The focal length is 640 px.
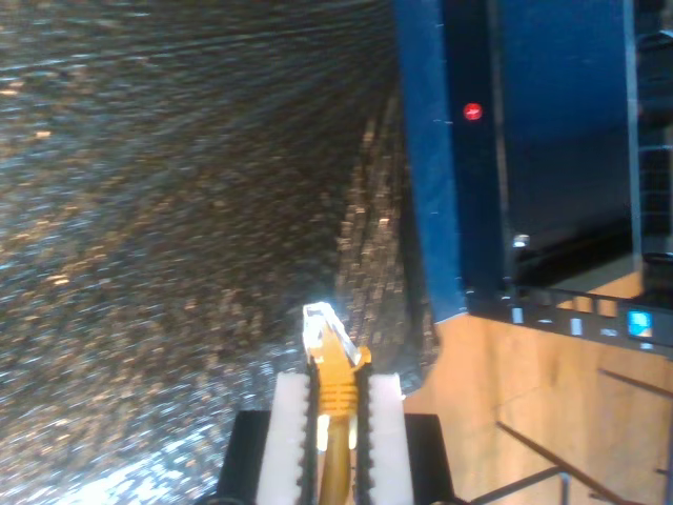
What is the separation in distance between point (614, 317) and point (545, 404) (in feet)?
4.783

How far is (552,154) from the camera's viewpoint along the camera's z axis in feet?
1.709

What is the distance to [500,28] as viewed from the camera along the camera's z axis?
1.348ft

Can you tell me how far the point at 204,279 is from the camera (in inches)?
11.82

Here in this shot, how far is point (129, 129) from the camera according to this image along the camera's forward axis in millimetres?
278

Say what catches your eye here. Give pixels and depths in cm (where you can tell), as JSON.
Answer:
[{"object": "cable", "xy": [337, 395]}, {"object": "black bubble-wrap mat", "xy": [158, 179], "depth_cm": 28.6}]

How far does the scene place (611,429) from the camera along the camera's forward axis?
1947 millimetres

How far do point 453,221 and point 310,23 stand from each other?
185mm

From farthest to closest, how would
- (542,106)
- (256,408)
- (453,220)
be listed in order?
(542,106)
(453,220)
(256,408)

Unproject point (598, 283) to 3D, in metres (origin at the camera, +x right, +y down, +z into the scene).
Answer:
(0.189, 0.025, 0.478)

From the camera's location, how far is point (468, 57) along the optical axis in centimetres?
42.1

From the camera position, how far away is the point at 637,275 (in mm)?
356

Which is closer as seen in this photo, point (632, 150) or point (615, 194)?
point (632, 150)

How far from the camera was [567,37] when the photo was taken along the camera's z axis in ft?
1.703

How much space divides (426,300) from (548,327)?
0.309 feet

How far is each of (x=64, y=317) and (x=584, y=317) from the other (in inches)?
11.43

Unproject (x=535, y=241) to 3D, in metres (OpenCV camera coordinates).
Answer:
(0.154, -0.007, 0.517)

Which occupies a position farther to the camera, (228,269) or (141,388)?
(228,269)
